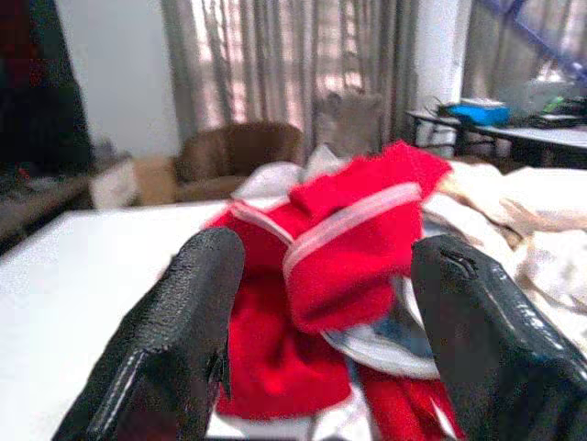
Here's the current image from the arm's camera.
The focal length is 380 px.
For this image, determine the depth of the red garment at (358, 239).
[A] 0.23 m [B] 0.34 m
[A] 0.23 m
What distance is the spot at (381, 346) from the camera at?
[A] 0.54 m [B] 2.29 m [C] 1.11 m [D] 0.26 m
[D] 0.26 m
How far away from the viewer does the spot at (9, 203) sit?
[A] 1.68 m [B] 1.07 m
[B] 1.07 m
